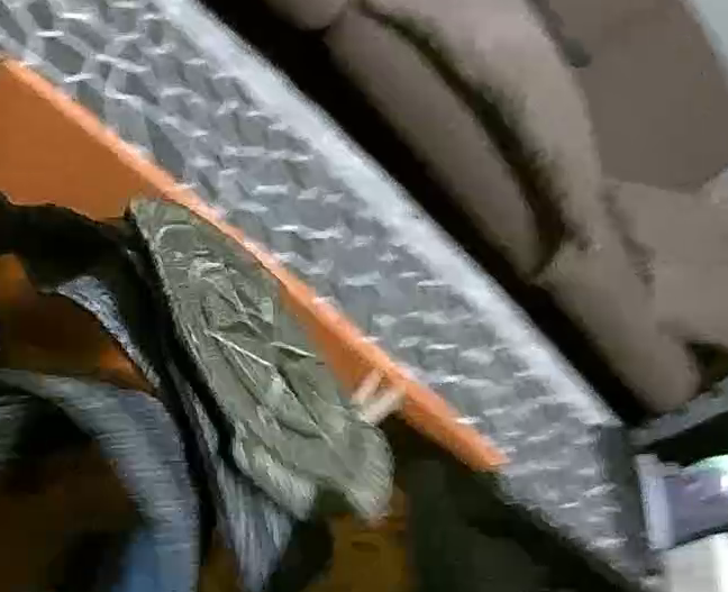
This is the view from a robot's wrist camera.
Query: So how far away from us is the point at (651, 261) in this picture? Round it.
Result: 151 cm
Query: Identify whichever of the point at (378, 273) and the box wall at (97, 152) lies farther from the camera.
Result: the point at (378, 273)
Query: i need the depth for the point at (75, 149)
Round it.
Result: 17 cm
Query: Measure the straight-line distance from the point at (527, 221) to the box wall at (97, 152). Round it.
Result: 98 cm
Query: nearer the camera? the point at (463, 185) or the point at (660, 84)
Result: the point at (463, 185)
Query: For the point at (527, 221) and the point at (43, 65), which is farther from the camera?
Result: the point at (527, 221)
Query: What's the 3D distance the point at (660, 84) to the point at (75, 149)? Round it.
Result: 173 cm
